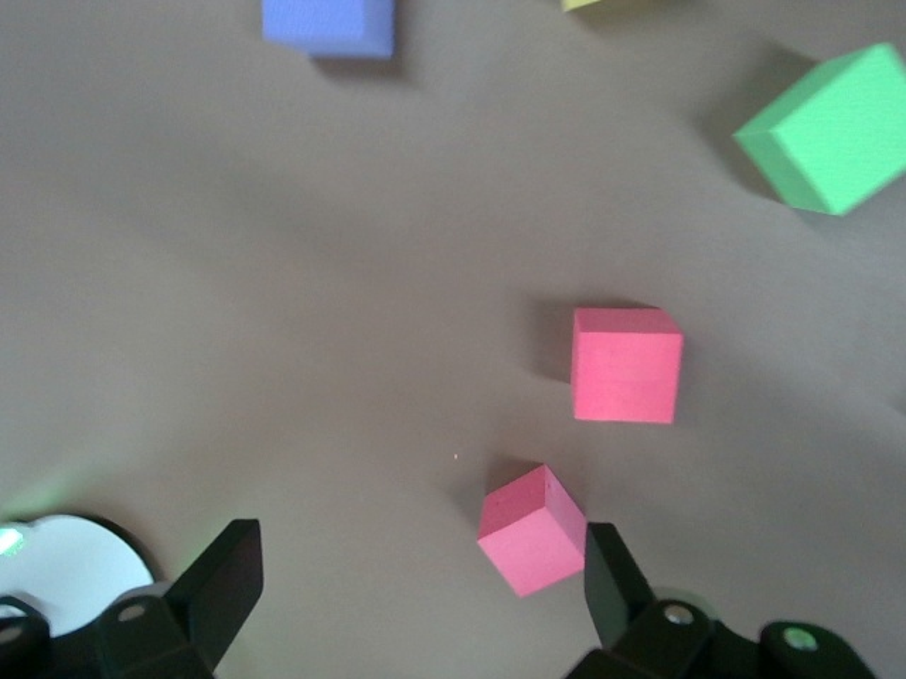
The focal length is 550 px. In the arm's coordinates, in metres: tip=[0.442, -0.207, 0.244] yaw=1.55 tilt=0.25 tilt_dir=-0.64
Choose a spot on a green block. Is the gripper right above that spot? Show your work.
Green block: at (828, 142)
Spot straight below the gripper: (492, 331)
Gap right in the picture ≈ 0.183 m
Gap up in the picture ≈ 0.123 m
Picture right, in the arm's axes = (cos(yaw), sin(yaw)) = (cos(1.55), sin(1.55)) = (0.021, 1.000)
Picture up, in the arm's axes = (-sin(yaw), cos(yaw)) = (-1.000, 0.021)
Move = gap right · picture right + gap up · picture up = 0.183 · (0.021, 1.000) + 0.123 · (-1.000, 0.021) = (-0.119, 0.186) m
New position = tip + move = (0.442, -0.207) + (-0.119, 0.186) = (0.323, -0.021) m
Distance to move = √((-0.119)² + 0.186²) = 0.221 m
Lined up (within 0.02 m)? 0.221 ≥ 0.02, so no
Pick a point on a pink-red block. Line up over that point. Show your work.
Pink-red block: at (532, 524)
Spot straight below the gripper: (492, 331)
Gap right in the picture ≈ 0.033 m
Gap up in the picture ≈ -0.126 m
Picture right, in the arm's axes = (cos(yaw), sin(yaw)) = (cos(1.55), sin(1.55)) = (0.021, 1.000)
Picture up, in the arm's axes = (-sin(yaw), cos(yaw)) = (-1.000, 0.021)
Move = gap right · picture right + gap up · picture up = 0.033 · (0.021, 1.000) + (-0.126) · (-1.000, 0.021) = (0.127, 0.030) m
New position = tip + move = (0.442, -0.207) + (0.127, 0.030) = (0.569, -0.177) m
Distance to move = √(0.127² + 0.030²) = 0.130 m
Lined up to begin with (within 0.02 m)? 0.130 ≥ 0.02, so no
